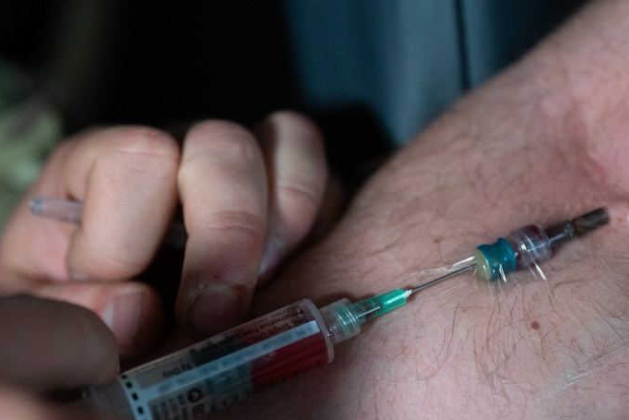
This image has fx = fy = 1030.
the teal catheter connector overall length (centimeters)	4
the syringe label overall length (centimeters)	4
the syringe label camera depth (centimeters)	22
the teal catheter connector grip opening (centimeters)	1
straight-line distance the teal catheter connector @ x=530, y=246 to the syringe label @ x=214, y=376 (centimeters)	8
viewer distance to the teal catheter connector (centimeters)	25
